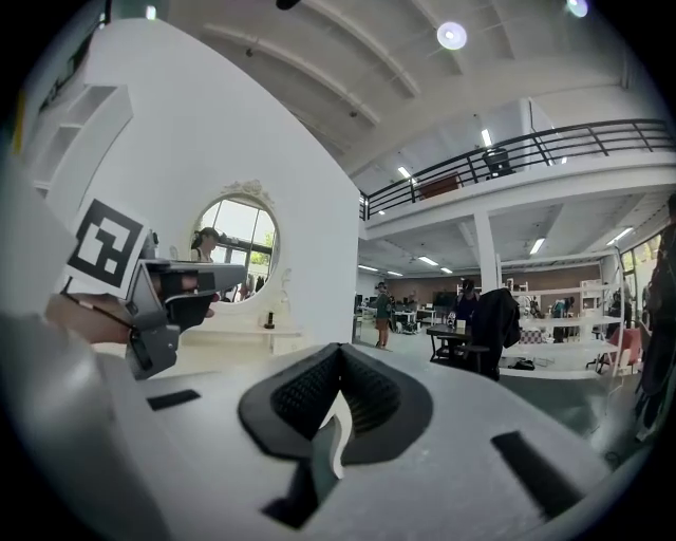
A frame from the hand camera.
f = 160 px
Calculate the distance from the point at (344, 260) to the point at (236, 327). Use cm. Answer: 89 cm
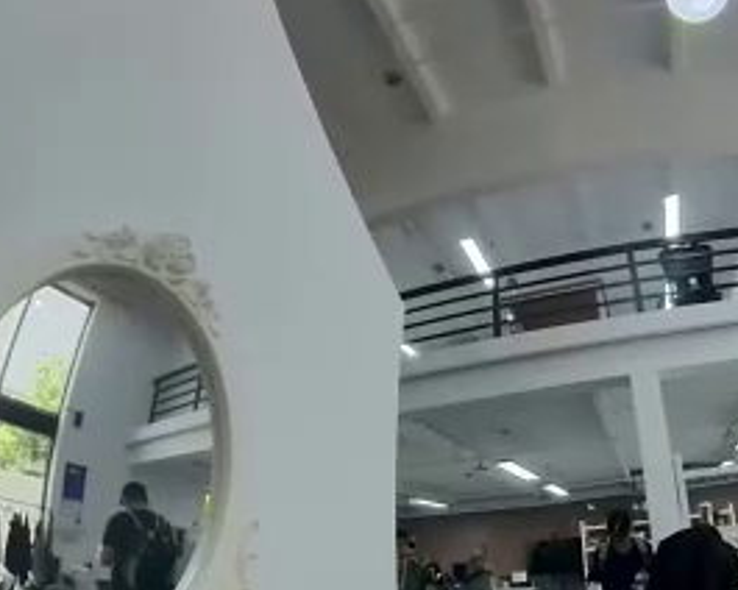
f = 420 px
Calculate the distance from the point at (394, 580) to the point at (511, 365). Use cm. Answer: 248 cm
